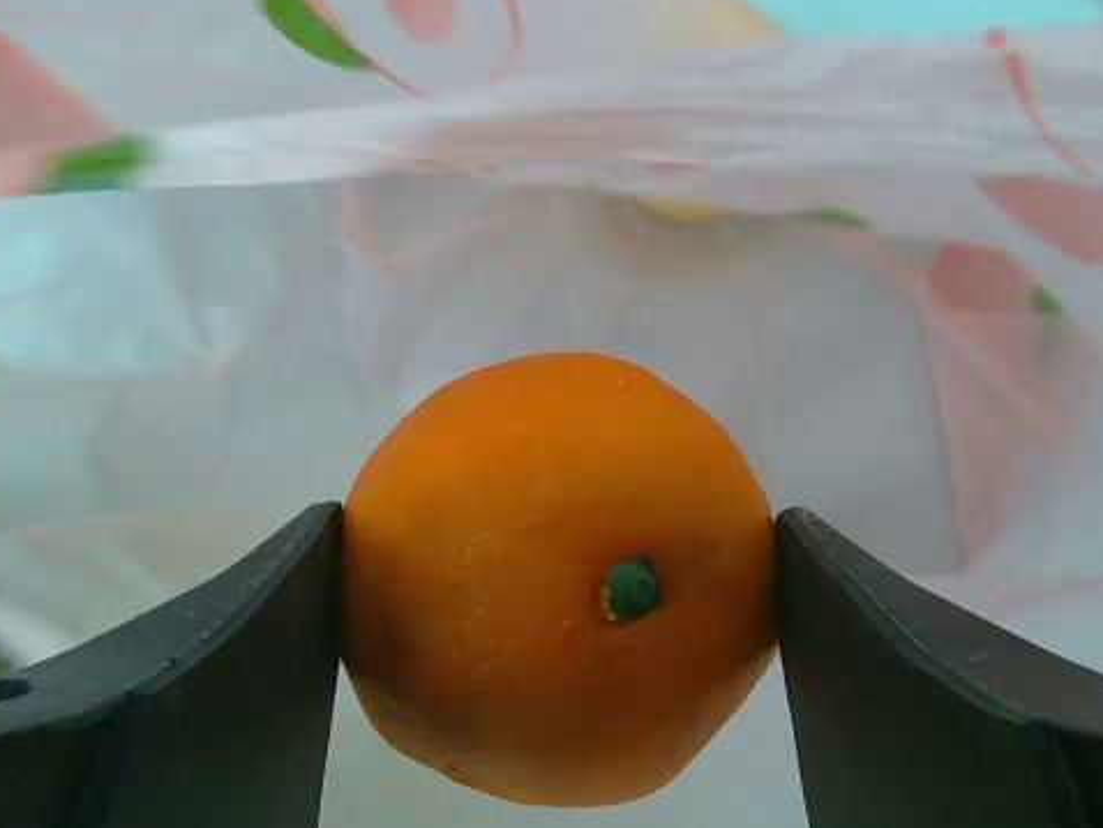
Could a parallel gripper set to 100 mm close around the orange ball?
Answer: yes
How far away from the viewer does the orange ball sit?
Answer: about 125 mm
